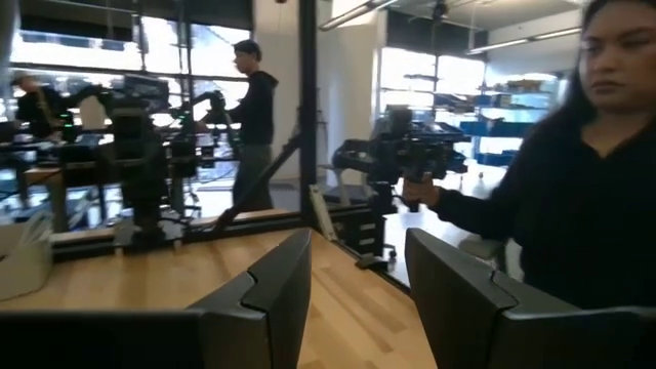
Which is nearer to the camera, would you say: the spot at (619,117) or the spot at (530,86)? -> The spot at (619,117), by the look of it.
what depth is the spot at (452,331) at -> About 2.9 inches from the camera.
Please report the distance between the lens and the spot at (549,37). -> The spot at (549,37) sits about 186.0 inches away.
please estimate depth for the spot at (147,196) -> I'd estimate 26.2 inches.
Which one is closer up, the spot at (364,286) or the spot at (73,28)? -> The nearer one is the spot at (364,286).
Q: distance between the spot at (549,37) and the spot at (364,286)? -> The distance is about 224.3 inches.
